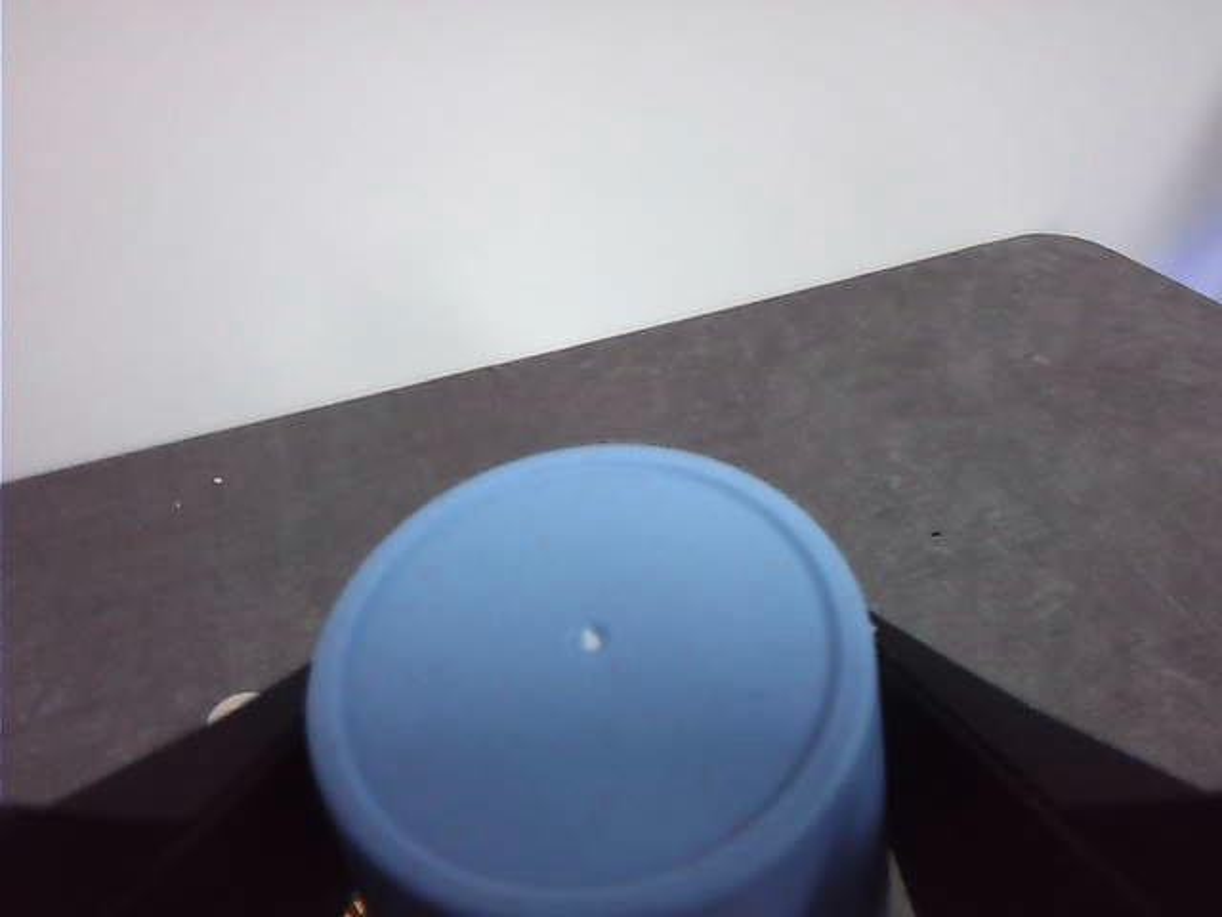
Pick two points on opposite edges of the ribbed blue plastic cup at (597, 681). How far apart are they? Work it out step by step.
Actual size: about 5.7 cm
Endpoints: (310, 681), (875, 681)
Size in pixels = 875 - 310 = 565 px
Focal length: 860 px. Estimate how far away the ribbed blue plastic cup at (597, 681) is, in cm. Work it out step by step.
Depth = focal length * actual size / size in pixels = 860 * 5.7 / 565 = 8.7 cm
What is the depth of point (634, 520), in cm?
9.9
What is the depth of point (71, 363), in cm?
53.0
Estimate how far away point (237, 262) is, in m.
0.533
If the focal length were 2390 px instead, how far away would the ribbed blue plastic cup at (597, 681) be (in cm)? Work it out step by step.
Depth = focal length * actual size / size in pixels = 2390 * 5.7 / 565 = 24.1 cm
